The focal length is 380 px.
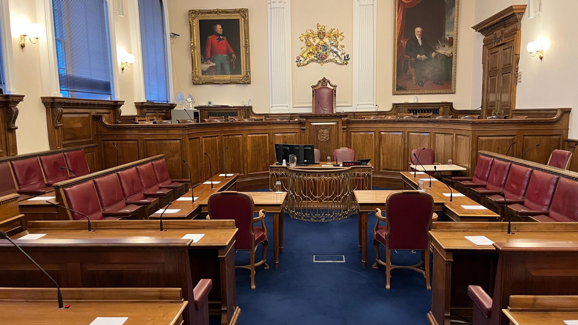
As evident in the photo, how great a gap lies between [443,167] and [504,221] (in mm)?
2694

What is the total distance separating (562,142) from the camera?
20.3 ft

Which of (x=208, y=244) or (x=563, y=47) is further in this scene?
(x=563, y=47)

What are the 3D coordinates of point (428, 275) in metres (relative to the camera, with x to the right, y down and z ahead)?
(1.34, 1.08, 3.66)

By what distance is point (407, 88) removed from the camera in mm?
10625

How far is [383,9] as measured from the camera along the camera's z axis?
10.5 m

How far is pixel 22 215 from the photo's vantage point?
129 inches

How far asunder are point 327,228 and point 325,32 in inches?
268

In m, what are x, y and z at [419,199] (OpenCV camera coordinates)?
(1.18, 0.33, 3.46)

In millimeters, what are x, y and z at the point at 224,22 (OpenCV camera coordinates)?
(-1795, -3903, 10688)

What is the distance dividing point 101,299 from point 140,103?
740cm

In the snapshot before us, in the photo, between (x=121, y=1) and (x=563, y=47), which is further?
(x=121, y=1)

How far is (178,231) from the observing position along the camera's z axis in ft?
9.91

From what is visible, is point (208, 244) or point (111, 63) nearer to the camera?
point (208, 244)

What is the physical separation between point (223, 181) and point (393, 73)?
6.86 meters

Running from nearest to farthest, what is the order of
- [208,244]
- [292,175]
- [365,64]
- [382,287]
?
[208,244] → [382,287] → [292,175] → [365,64]

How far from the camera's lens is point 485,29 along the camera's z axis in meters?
8.98

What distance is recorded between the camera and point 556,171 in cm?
418

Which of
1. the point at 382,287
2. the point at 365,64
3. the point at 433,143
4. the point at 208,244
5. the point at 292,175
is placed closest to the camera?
the point at 208,244

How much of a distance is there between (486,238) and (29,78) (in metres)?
6.22

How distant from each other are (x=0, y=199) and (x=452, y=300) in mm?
3664

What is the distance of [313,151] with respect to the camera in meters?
6.28

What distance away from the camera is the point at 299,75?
10828mm
